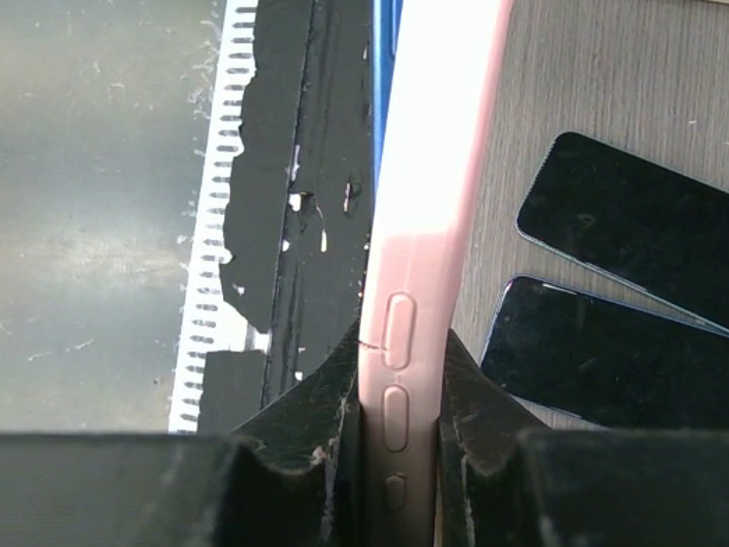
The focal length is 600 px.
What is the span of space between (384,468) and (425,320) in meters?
0.025

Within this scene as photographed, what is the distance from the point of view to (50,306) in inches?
18.25

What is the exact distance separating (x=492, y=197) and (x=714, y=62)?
14.9 cm

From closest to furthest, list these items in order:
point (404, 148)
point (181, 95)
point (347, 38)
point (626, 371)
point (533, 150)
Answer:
point (404, 148), point (626, 371), point (533, 150), point (347, 38), point (181, 95)

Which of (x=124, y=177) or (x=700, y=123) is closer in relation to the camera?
(x=700, y=123)

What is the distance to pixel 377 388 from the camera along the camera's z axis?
0.290 ft

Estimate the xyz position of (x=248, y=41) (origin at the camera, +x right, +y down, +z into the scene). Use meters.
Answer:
(-0.080, -0.162, 0.427)

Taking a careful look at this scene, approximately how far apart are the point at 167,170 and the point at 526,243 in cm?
25.6

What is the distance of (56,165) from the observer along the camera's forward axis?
0.471m

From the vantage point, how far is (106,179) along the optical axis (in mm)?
456

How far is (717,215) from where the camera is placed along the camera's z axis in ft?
1.040

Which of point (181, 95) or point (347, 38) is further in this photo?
point (181, 95)

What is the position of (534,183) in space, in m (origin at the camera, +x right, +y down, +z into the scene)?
(0.102, -0.054, 0.353)

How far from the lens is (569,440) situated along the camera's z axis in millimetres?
33

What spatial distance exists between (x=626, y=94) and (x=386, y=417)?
0.325 m

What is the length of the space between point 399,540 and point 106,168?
1.403 ft

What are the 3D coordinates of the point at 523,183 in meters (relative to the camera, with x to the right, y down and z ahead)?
(0.097, -0.055, 0.361)

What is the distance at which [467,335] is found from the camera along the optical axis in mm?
366

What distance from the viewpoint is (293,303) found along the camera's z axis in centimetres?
40.4

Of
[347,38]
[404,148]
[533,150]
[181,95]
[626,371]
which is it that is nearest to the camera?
[404,148]

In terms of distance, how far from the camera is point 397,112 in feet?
0.244

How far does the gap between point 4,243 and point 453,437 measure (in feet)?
1.621
